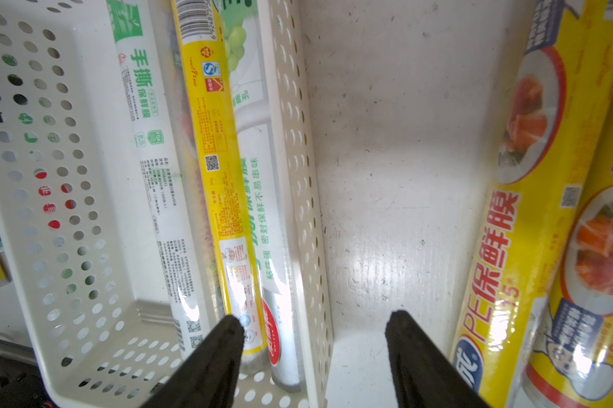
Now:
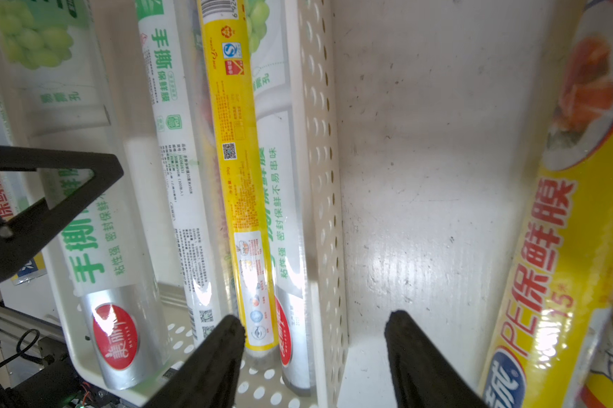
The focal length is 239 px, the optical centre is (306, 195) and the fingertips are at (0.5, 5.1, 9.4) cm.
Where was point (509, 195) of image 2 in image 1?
[469, 204]
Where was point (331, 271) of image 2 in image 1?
[314, 269]
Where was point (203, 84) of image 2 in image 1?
[183, 100]
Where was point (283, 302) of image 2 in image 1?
[270, 303]
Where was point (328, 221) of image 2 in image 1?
[308, 222]
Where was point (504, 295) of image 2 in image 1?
[466, 290]
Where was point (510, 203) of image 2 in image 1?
[470, 210]
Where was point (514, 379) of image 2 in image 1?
[474, 362]
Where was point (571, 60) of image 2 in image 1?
[515, 94]
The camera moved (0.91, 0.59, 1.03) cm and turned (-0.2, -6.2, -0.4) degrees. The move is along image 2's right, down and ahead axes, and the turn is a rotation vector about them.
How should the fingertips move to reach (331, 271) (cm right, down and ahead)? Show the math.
In image 1: (314, 269)
Lens distortion: small, but non-square pixels can throw off triangulation
Depth by eye ~ 15.2 cm
Right of the camera ~ 1.6 cm
Down from the camera ~ 4.5 cm
Offset = (right, down, depth) - fingertips = (1.6, 4.5, 15.2) - (0.5, 5.1, 9.4) = (1.1, -0.6, 5.8) cm
Would the fingertips close on that exact spot? no
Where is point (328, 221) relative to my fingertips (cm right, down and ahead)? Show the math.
In image 1: (308, 222)
Lens distortion: small
Corrected for the turn = (308, 222) rotated by (0.2, 6.2, 0.4) degrees = (334, 221)
Shift in x = 334 - 328 = 6 px, too small to triangulate
Depth by eye ~ 14.5 cm
Right of the camera ~ 1.3 cm
Down from the camera ~ 1.4 cm
Offset = (right, down, depth) - fingertips = (1.3, 1.4, 14.5) - (0.5, 5.1, 9.4) = (0.8, -3.7, 5.1) cm
Would the fingertips close on that exact spot? no
